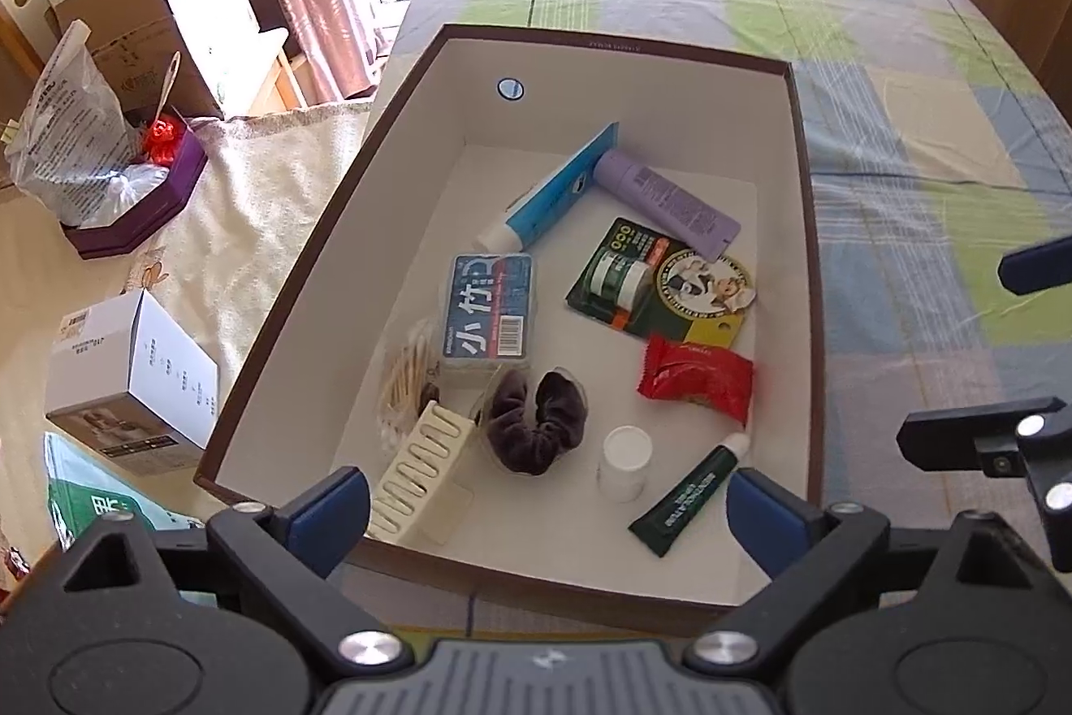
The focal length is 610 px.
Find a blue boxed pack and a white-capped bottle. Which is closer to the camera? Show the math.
Blue boxed pack: at (490, 318), depth ≈ 35.8 cm
White-capped bottle: at (623, 461), depth ≈ 29.0 cm
Depths: 29.0 < 35.8
Closer to the camera: white-capped bottle
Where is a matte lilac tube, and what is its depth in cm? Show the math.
Pixel: (667, 205)
Edges: (597, 163), (730, 246)
Size in pixels = √((730 - 597)² + (246 - 163)²) = 157 px
Real size ≈ 11.4 cm
Distance from the camera = focal length × real size / size in pixels = 610 × 11.4 / 157 = 44.3 cm
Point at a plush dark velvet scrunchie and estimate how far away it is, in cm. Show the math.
Pixel: (544, 422)
Edges: (487, 410), (584, 430)
Size in pixels = √((584 - 487)² + (430 - 410)²) = 99 px
Real size ≈ 5.3 cm
Distance from the camera = focal length × real size / size in pixels = 610 × 5.3 / 99 = 32.7 cm
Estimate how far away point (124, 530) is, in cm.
7.9
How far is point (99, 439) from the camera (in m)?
0.531
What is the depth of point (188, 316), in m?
0.748
